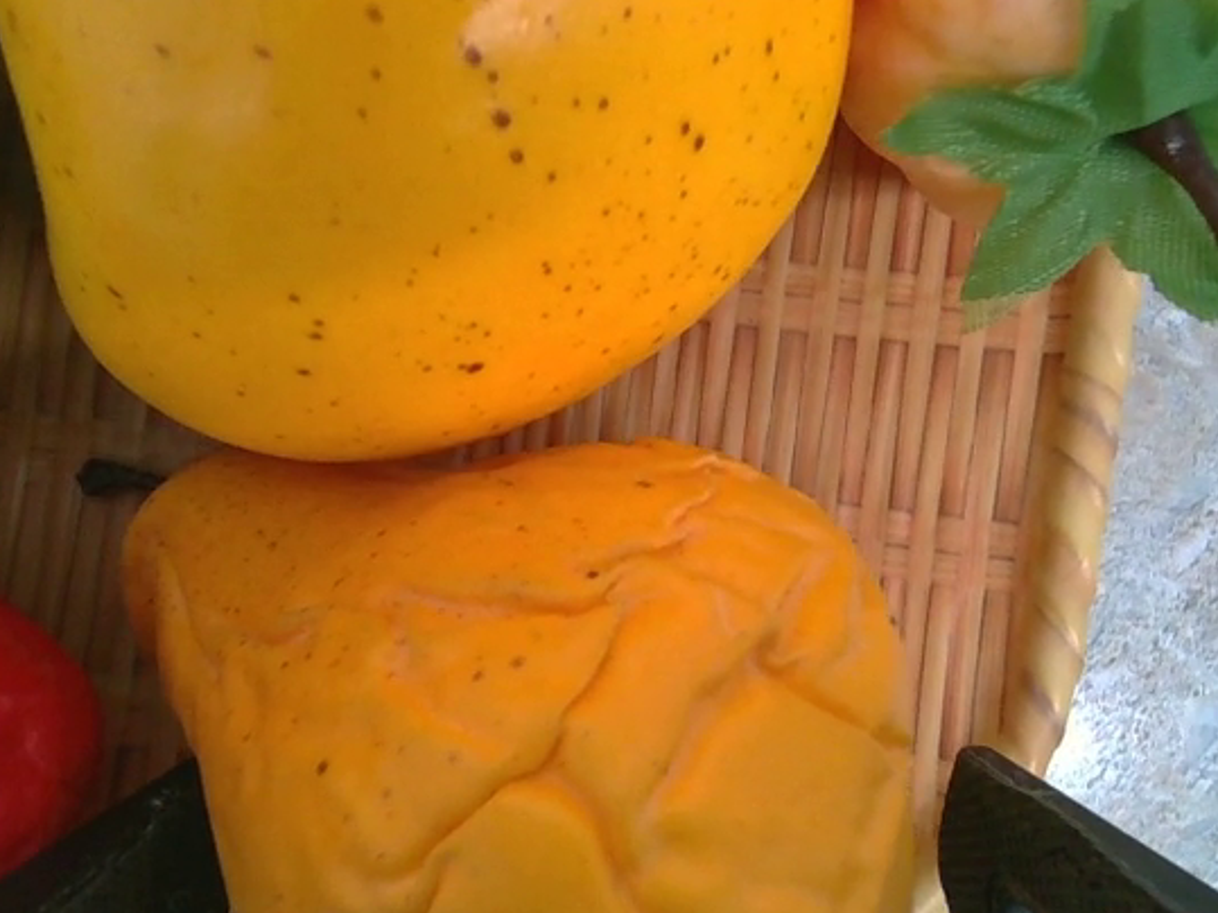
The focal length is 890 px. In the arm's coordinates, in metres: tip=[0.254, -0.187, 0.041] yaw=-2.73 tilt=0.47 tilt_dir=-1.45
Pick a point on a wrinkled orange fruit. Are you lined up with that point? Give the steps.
Wrinkled orange fruit: pixel (538, 719)
Going straight down, the gripper lands at: (590, 799)
Error right in the image ≈ -0.008 m
Error up in the image ≈ 0.018 m
Image right, in the arm's axes = (cos(yaw), sin(yaw)) = (cos(-2.73), sin(-2.73)) = (-0.916, -0.400)
Image up, in the arm's axes = (-sin(yaw), cos(yaw)) = (0.400, -0.916)
Move = error right × image right + error up × image up = -0.008 × (-0.916, -0.400) + 0.018 × (0.400, -0.916) = (0.015, -0.013) m
Target = tip + move = (0.254, -0.187) + (0.015, -0.013) = (0.269, -0.200) m
Length of the move = √(0.015² + (-0.013)²) = 0.01985 m
Lined up (within 0.02 m)? 0.01985 < 0.02, so yes
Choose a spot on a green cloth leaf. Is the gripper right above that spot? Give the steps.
Green cloth leaf: pixel (1079, 138)
Going straight down, the gripper lands at: (590, 799)
Error right in the image ≈ 0.040 m
Error up in the image ≈ 0.064 m
Image right, in the arm's axes = (cos(yaw), sin(yaw)) = (cos(-2.73), sin(-2.73)) = (-0.916, -0.400)
Image up, in the arm's axes = (-sin(yaw), cos(yaw)) = (0.400, -0.916)
Move = error right × image right + error up × image up = 0.040 × (-0.916, -0.400) + 0.064 × (0.400, -0.916) = (-0.011, -0.075) m
Target = tip + move = (0.254, -0.187) + (-0.011, -0.075) = (0.243, -0.262) m
Length of the move = √((-0.011)² + (-0.075)²) = 0.076 m
Lined up (within 0.02 m)? 0.076 ≥ 0.02, so no
